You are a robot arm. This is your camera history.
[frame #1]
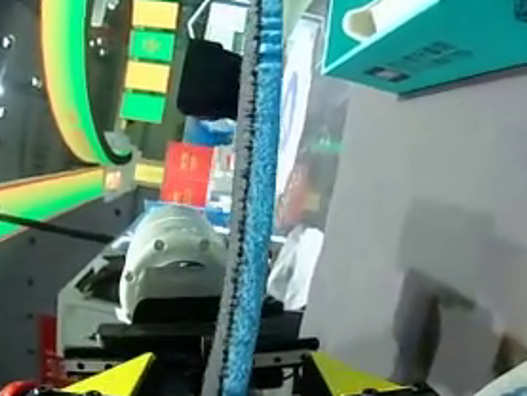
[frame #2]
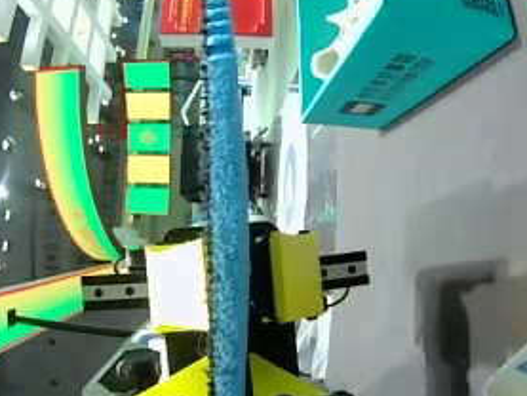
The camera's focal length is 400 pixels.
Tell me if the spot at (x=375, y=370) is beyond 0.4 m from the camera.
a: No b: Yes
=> b
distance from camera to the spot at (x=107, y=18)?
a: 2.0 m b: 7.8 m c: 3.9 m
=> b
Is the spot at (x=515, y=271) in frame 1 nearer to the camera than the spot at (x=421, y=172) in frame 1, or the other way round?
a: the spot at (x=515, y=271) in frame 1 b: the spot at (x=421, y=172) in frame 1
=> a
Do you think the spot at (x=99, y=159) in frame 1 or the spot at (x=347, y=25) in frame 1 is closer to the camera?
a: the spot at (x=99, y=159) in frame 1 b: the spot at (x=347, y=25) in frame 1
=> b
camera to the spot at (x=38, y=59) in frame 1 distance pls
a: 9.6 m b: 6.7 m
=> b
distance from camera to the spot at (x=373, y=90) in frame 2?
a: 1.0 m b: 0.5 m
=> b
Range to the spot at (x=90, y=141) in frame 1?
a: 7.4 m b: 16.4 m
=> a
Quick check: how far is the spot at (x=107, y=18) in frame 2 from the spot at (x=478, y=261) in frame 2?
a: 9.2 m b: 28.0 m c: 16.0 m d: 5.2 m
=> a
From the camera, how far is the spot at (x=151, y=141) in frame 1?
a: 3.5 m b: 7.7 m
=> b
